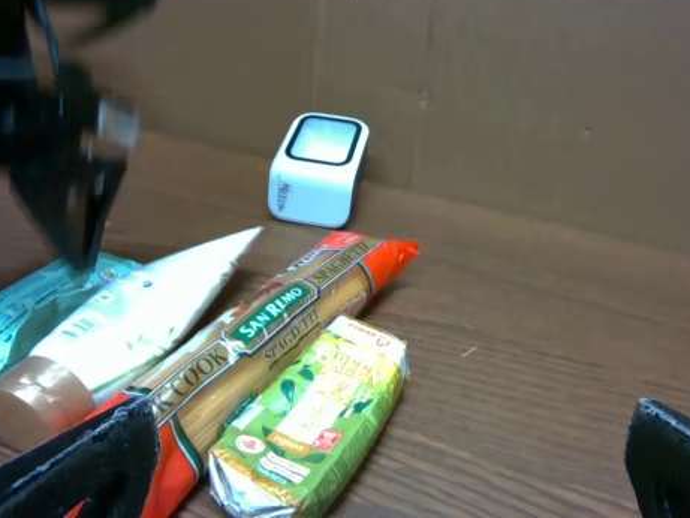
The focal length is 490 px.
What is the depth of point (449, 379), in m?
0.345
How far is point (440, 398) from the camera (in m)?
0.328
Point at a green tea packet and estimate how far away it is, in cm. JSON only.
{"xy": [292, 448], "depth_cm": 24.7}
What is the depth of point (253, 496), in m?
0.221
